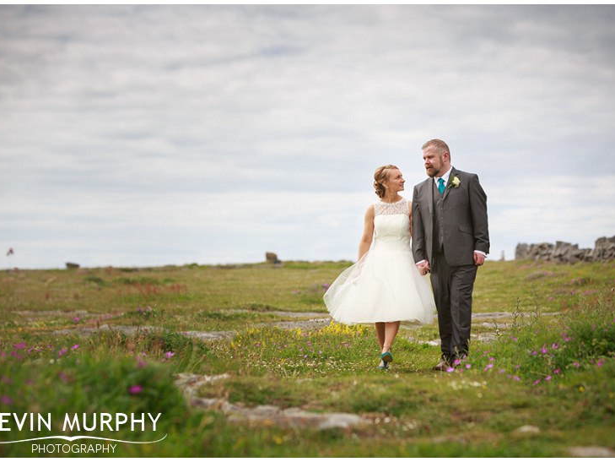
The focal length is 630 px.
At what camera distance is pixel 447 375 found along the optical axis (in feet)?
25.6

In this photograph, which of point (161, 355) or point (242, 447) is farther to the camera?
point (161, 355)

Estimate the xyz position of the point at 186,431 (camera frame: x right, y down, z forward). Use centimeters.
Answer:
(-102, 169, 535)

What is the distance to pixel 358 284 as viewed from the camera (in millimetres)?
9805

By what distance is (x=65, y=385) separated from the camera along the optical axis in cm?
545

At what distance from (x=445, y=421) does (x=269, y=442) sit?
169 cm

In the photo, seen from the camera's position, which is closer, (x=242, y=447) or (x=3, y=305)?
(x=242, y=447)

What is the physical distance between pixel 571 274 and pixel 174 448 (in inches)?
873

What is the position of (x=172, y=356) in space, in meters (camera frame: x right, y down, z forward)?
(-1.92, 1.79, 8.99)

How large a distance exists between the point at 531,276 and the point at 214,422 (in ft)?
73.4

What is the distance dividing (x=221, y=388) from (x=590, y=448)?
136 inches

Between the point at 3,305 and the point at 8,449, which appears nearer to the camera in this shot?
the point at 8,449

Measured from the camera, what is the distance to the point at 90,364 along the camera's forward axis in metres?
5.76

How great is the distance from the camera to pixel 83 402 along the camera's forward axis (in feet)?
17.5

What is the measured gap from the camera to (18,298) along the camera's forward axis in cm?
2594

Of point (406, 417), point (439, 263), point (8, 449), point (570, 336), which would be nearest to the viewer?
point (8, 449)

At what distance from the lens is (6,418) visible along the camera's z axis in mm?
5254

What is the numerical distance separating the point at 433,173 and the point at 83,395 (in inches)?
230

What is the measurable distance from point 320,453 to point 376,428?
85 cm

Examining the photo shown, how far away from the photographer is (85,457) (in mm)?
5090

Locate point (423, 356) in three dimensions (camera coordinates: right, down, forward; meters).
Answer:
(1.97, 2.13, 10.68)

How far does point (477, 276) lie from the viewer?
29.7 m

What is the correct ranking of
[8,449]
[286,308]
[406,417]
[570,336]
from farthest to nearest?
[286,308] → [570,336] → [406,417] → [8,449]
